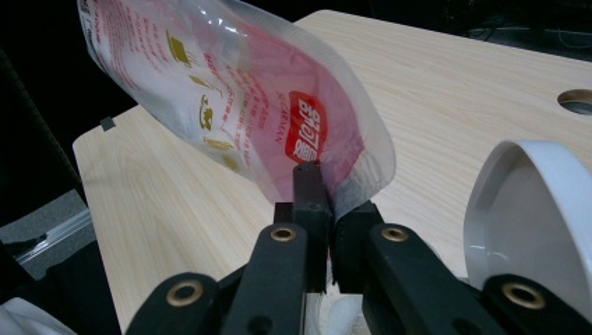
| more distant of the pouch at pixel (x=236, y=105) / point (x=197, y=201) | point (x=197, y=201) |
| range offset point (x=99, y=205) behind point (x=272, y=251) | 33 centimeters |
| point (x=197, y=201) distance from the pouch at pixel (x=236, y=105) | 24 centimeters |
| depth to point (x=503, y=85) | 38 centimeters |
